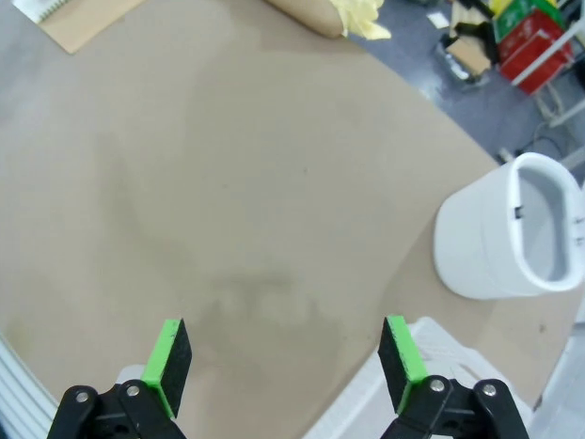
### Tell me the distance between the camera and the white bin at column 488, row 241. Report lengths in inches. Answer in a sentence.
The white bin at column 488, row 241 appears at a camera distance of 11.1 in.

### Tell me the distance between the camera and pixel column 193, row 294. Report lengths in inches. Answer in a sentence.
Pixel column 193, row 294 appears at a camera distance of 13.1 in.

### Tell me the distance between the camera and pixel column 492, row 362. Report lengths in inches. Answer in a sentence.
Pixel column 492, row 362 appears at a camera distance of 14.2 in.

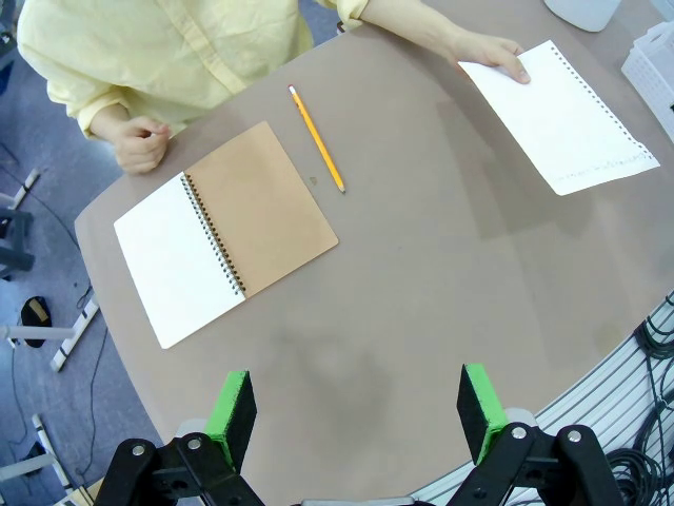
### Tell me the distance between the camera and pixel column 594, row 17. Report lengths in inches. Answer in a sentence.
Pixel column 594, row 17 appears at a camera distance of 16.8 in.

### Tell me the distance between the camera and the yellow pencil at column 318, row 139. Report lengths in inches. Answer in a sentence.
The yellow pencil at column 318, row 139 appears at a camera distance of 19.2 in.

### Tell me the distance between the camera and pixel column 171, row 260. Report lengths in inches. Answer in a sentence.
Pixel column 171, row 260 appears at a camera distance of 19.5 in.

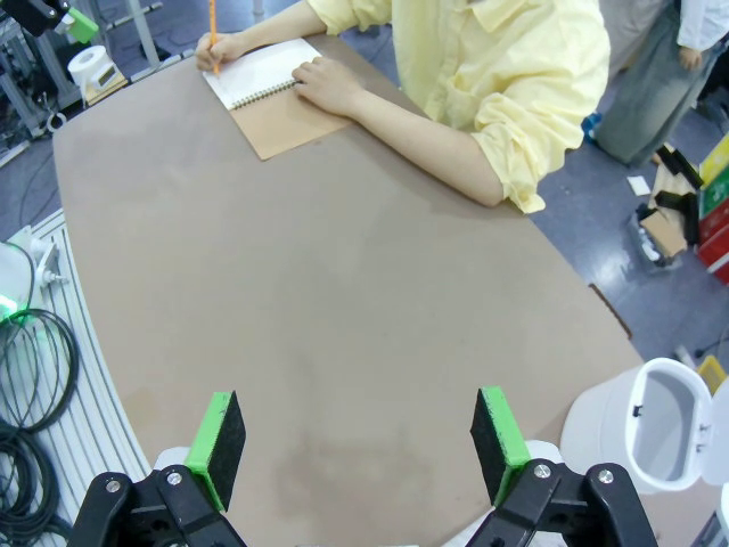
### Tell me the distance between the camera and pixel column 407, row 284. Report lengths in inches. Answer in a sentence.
Pixel column 407, row 284 appears at a camera distance of 20.2 in.

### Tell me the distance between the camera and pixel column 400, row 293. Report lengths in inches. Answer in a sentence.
Pixel column 400, row 293 appears at a camera distance of 19.9 in.

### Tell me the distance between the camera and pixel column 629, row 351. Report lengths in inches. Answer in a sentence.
Pixel column 629, row 351 appears at a camera distance of 19.3 in.

